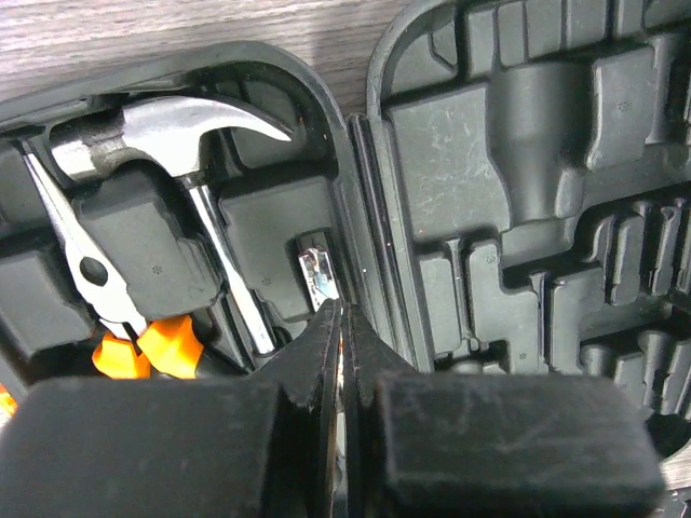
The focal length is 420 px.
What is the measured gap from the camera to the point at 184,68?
0.116 m

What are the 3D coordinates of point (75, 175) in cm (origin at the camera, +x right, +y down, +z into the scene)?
(-8.7, -2.8, 13.5)

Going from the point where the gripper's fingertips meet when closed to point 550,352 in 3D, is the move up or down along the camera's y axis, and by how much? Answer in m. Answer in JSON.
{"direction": "down", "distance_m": 0.026}

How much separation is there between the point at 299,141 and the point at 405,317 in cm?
7.9

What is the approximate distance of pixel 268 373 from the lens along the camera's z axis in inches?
3.25

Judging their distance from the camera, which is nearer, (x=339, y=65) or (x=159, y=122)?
(x=159, y=122)

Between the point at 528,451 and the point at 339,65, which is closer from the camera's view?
the point at 528,451

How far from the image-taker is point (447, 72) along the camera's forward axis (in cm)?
15.0

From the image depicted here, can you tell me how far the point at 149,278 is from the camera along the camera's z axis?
152mm

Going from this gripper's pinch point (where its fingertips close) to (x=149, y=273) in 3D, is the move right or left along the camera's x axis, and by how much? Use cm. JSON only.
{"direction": "left", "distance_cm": 6.8}

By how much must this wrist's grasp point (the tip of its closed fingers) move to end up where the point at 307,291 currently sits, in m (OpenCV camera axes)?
(-0.013, -0.005, 0.014)

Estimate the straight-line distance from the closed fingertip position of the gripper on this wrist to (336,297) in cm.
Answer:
1.6

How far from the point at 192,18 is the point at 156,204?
6.3cm

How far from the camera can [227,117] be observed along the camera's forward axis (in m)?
0.132

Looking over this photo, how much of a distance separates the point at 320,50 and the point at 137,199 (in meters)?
0.081

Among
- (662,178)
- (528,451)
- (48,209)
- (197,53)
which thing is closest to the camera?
(528,451)

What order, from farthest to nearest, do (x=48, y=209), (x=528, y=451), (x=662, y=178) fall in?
(x=662, y=178), (x=48, y=209), (x=528, y=451)

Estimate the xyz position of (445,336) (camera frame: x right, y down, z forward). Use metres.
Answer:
(0.043, 0.033, 0.184)

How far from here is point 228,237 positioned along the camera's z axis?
14.9 centimetres

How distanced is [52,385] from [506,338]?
18.3 centimetres

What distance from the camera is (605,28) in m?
0.149

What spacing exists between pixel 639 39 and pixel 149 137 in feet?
0.556

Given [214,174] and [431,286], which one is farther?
[431,286]

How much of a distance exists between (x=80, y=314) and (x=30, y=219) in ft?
0.132

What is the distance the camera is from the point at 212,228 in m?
0.151

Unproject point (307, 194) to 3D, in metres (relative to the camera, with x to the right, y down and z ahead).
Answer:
(-0.013, -0.023, 0.145)

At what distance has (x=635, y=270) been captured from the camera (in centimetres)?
17.8
